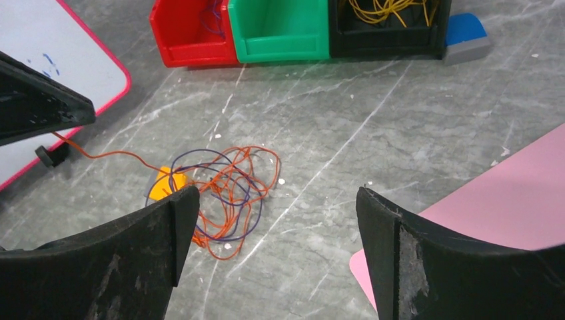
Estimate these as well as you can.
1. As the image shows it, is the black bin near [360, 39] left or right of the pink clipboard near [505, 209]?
left
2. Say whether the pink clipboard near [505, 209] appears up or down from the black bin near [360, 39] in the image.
down
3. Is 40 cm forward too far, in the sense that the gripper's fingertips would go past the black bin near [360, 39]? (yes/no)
Yes.
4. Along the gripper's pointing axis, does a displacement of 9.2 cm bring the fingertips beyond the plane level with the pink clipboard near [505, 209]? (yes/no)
Yes.
